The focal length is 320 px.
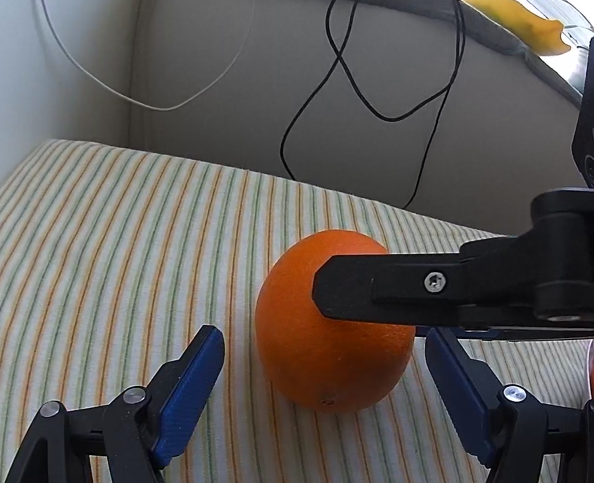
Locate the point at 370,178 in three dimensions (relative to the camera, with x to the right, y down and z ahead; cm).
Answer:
(10.4, -9.1, 44.8)

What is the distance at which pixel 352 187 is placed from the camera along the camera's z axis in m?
0.456

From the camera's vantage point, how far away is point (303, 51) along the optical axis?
0.313m

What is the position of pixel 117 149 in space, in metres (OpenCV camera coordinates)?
(-0.129, -0.064, 0.198)

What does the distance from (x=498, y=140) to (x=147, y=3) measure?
1.669 ft

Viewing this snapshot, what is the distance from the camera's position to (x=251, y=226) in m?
0.186

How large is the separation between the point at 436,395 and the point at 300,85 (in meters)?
0.335

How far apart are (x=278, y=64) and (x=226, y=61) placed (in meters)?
0.059

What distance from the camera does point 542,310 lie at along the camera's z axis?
0.131 ft

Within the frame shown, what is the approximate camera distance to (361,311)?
0.080 m

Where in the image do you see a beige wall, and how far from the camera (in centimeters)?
(280, 68), 32.7 centimeters

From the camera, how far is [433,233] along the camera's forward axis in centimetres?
23.3

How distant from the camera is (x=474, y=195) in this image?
18.67 inches

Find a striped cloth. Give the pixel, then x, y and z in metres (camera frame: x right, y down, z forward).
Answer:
(97, 262), at (-0.100, 0.010, 0.139)

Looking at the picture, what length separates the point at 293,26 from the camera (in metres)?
0.293

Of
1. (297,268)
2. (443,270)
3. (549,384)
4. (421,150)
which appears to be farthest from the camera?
(421,150)

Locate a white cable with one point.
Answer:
[228,68]

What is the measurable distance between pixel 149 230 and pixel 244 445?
0.385 ft

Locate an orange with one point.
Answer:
(333,346)

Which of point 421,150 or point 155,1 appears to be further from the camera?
point 421,150

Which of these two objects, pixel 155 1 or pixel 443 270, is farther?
pixel 155 1
